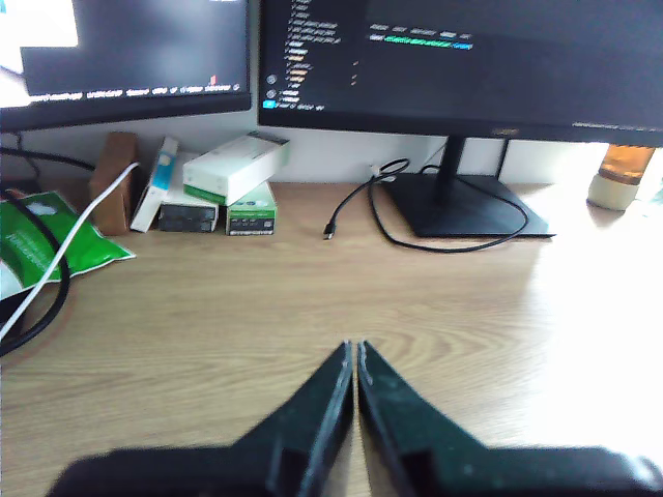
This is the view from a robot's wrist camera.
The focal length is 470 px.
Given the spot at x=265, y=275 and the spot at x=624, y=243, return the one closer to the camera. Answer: the spot at x=265, y=275
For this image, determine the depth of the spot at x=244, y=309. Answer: 0.380 meters
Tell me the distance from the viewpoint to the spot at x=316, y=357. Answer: 0.342 meters
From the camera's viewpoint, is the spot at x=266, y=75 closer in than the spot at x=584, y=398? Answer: no
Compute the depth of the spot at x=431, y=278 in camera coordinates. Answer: 0.456 meters
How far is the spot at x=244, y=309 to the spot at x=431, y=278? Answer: 0.184 meters
